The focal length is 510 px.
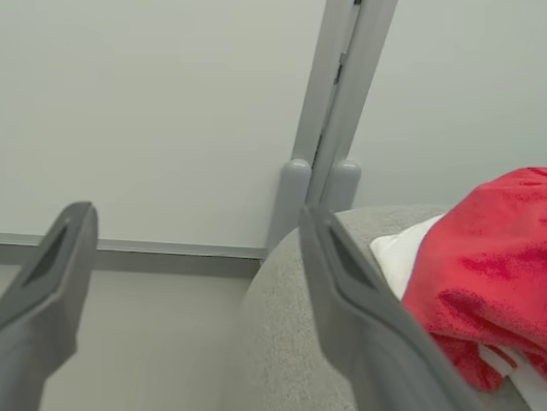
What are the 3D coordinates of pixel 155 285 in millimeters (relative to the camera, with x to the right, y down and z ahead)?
(-180, 123, 767)

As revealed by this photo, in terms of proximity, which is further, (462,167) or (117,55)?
(462,167)

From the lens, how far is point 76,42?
549 mm

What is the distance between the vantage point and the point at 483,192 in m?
0.312

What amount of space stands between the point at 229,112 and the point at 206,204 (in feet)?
0.467

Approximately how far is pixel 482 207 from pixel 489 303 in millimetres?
79

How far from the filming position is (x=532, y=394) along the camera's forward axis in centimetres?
28.4

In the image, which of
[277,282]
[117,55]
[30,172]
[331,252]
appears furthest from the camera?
[30,172]

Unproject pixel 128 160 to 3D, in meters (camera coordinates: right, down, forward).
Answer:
(-0.190, -0.058, 0.648)

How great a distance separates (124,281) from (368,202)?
37.9cm

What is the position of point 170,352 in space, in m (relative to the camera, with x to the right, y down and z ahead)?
(-0.138, 0.197, 0.678)

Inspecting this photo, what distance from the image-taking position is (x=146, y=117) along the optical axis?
2.026 ft

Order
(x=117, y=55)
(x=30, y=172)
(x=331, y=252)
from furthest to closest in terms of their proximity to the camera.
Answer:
1. (x=30, y=172)
2. (x=117, y=55)
3. (x=331, y=252)

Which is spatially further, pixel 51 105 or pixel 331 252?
pixel 51 105

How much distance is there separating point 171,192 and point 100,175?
0.324ft

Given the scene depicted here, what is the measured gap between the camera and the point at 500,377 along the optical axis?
289 mm

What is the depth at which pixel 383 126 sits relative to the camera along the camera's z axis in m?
0.686

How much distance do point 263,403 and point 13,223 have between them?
490 millimetres

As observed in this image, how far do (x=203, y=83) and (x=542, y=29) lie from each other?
0.401 m

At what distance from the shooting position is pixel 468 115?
0.696 m

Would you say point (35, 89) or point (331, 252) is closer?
point (331, 252)

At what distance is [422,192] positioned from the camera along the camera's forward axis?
29.83 inches

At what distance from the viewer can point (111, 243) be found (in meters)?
0.721
